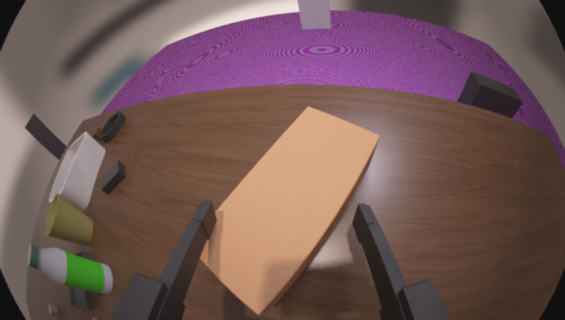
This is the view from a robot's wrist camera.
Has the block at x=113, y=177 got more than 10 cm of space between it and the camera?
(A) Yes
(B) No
A
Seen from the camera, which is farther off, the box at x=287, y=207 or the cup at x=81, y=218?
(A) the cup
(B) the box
A
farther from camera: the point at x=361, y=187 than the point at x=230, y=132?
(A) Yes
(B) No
B
